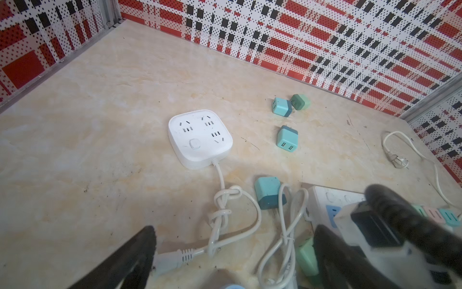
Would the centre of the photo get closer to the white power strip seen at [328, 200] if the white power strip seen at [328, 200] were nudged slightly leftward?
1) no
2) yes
2) yes
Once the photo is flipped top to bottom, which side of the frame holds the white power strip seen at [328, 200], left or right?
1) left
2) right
2) right
